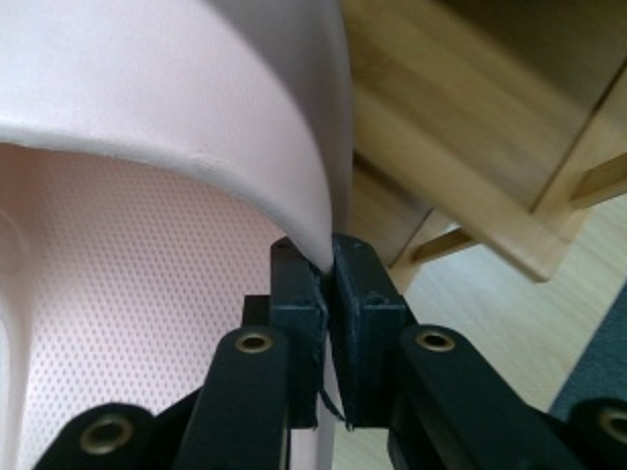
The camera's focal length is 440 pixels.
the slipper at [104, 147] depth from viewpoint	71 mm.
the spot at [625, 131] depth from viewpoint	214 mm.
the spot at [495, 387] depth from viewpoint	62 mm.
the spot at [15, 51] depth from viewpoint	74 mm.
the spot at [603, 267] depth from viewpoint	408 mm.
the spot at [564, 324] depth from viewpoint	393 mm.
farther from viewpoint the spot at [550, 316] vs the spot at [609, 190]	The spot at [550, 316].
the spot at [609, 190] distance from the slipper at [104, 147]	185 mm.
